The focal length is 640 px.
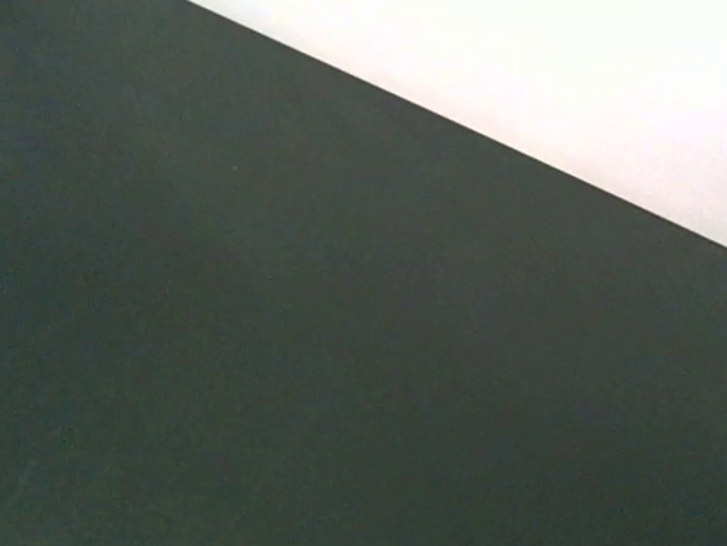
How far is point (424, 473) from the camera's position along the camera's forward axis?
351 mm

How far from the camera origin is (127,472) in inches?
13.60

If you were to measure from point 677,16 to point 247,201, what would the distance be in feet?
1.090

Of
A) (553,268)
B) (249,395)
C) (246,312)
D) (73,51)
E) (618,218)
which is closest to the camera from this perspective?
(249,395)

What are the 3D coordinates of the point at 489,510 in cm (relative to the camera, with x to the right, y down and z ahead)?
(6.9, 13.0, 33.9)

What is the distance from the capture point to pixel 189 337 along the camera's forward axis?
40.1cm

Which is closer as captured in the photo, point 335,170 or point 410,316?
point 410,316

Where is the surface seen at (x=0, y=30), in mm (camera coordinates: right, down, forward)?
(-311, -211, 596)

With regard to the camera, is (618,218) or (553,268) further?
(618,218)

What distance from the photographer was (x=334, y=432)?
36.5cm

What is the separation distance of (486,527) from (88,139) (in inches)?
15.83

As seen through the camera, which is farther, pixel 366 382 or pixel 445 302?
pixel 445 302

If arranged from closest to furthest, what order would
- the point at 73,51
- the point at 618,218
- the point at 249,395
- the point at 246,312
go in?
the point at 249,395 → the point at 246,312 → the point at 618,218 → the point at 73,51

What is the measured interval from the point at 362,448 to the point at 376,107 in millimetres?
325

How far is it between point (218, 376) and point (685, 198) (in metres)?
0.383

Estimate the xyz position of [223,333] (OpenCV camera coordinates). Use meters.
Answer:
(-0.084, 0.037, 0.404)

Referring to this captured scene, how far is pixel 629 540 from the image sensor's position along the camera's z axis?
1.085 feet

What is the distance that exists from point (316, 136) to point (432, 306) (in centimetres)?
19.3

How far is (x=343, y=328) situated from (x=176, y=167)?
0.191 metres

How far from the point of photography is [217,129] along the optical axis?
531 millimetres

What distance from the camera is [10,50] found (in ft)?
1.896

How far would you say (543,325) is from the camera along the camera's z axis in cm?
42.4

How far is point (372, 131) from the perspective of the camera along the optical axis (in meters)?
0.548
